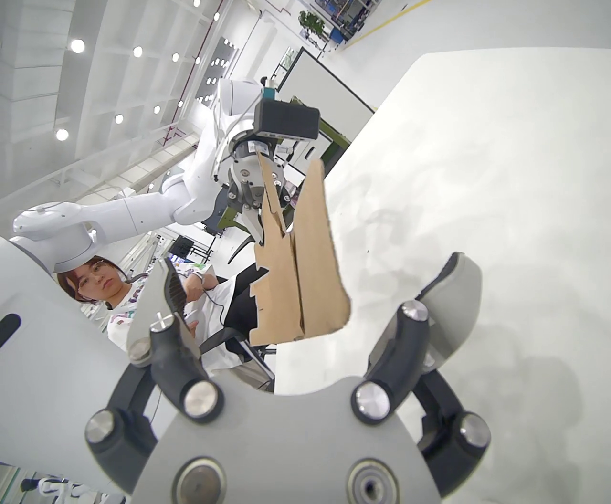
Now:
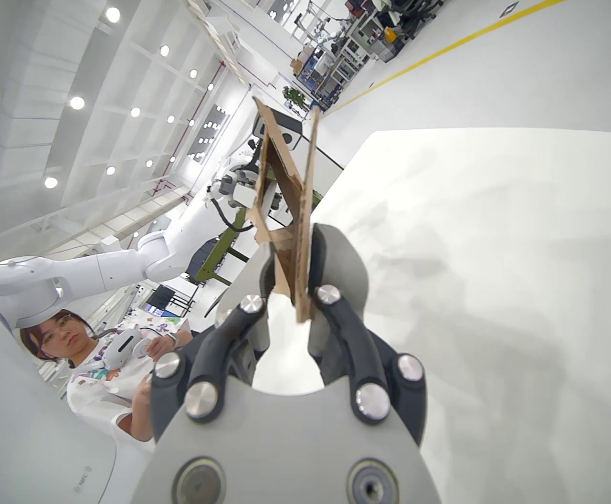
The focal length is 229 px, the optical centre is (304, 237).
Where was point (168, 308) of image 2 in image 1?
[188, 257]
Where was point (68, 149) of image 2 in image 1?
[74, 97]
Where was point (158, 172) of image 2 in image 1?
[167, 118]
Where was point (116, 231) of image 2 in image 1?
[132, 183]
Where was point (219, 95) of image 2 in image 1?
[226, 26]
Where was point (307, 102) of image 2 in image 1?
[327, 30]
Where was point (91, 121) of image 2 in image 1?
[94, 65]
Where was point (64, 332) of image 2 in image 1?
[98, 277]
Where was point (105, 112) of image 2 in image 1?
[107, 53]
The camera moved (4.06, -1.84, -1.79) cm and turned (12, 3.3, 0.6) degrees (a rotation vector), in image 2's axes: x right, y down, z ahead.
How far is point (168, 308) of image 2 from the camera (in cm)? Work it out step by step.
Match in image 1: (188, 257)
Lens distortion: small
With the camera's turn undone = (188, 257) rotated by (-12, -3.3, -0.6) degrees = (166, 310)
Parallax in x = 166 − 168 = -2 px, too small to triangulate
Estimated depth ≈ 442.5 cm
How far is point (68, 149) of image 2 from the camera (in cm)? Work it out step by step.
Match in image 1: (74, 97)
Lens distortion: too large to triangulate
Estimated depth ≈ 380.8 cm
